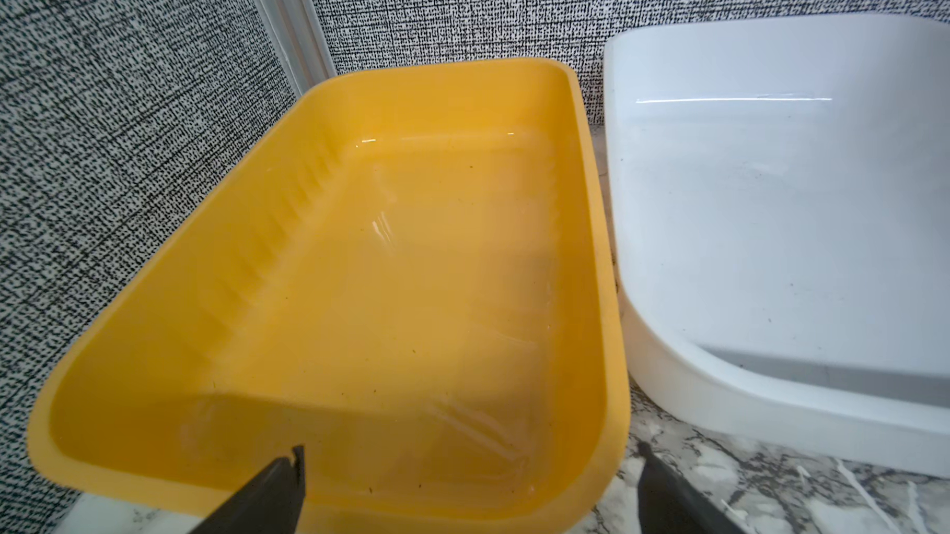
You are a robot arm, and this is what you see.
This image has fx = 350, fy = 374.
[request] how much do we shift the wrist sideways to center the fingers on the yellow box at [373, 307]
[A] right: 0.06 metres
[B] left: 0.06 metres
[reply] [B] left: 0.06 metres
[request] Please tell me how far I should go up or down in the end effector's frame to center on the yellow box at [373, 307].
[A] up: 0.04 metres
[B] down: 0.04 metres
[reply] [B] down: 0.04 metres
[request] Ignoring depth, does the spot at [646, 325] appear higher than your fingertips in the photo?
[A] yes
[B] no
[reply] [A] yes
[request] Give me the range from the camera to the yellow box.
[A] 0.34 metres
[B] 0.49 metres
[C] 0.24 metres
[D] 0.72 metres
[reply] [C] 0.24 metres
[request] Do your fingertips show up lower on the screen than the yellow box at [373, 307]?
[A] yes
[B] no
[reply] [A] yes
